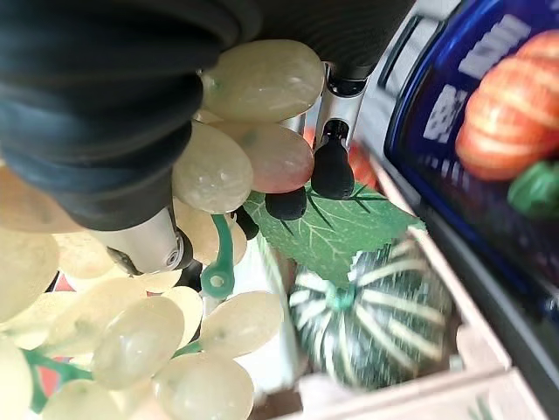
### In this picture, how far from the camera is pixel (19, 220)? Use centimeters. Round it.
7 cm

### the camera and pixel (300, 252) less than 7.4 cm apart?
No

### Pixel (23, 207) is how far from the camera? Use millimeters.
65 mm

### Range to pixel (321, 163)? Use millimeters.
107 mm

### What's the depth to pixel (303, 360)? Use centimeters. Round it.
41 cm

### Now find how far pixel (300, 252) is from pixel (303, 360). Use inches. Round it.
13 in

